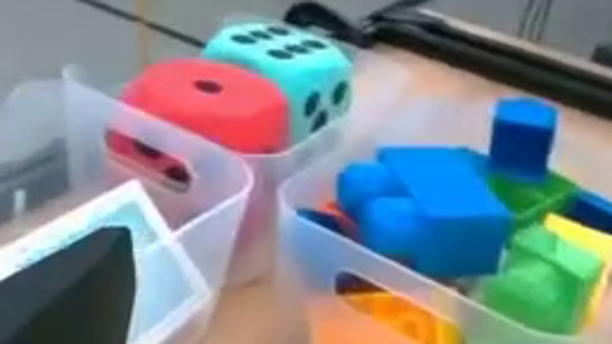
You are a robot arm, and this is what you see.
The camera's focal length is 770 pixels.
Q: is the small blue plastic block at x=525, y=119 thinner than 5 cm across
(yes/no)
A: Yes.
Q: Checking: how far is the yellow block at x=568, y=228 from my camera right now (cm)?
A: 32.8 cm.
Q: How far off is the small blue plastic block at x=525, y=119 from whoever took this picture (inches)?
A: 14.9 in.
